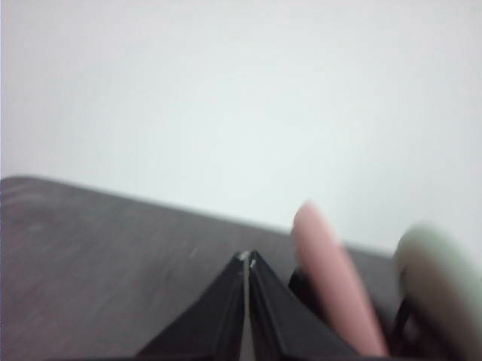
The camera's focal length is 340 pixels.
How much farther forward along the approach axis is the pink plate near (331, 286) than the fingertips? Close to 13.8 centimetres.
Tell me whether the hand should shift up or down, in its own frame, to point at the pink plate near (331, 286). It's down.
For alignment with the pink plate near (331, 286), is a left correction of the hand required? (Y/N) N
